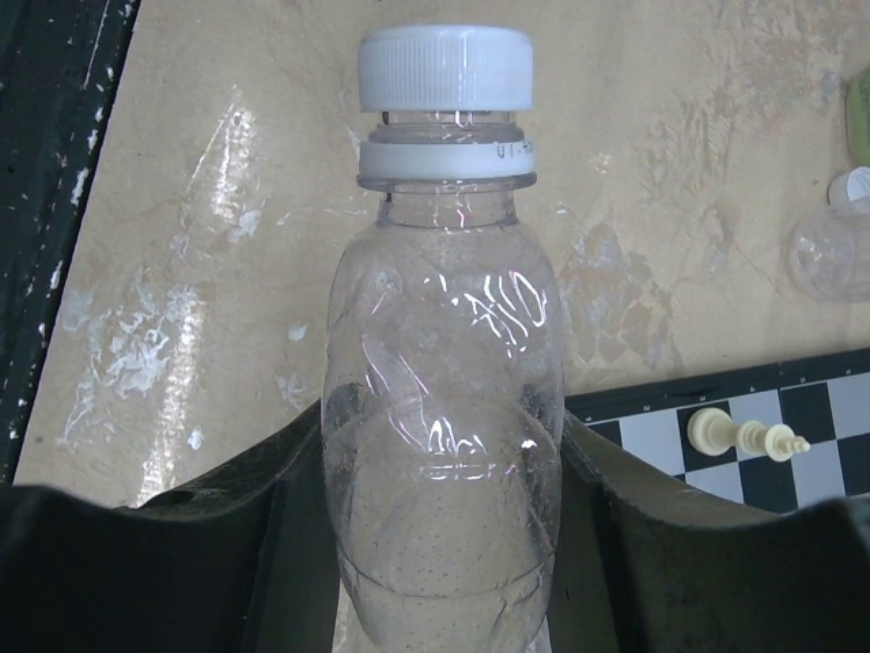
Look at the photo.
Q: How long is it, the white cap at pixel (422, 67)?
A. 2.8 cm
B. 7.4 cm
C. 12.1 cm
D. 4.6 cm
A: A.
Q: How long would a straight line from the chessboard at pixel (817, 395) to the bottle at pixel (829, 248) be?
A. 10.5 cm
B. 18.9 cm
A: A.
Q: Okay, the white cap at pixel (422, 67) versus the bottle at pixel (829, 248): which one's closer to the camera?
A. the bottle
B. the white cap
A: B.
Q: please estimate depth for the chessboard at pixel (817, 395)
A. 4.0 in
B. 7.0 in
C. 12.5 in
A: C.
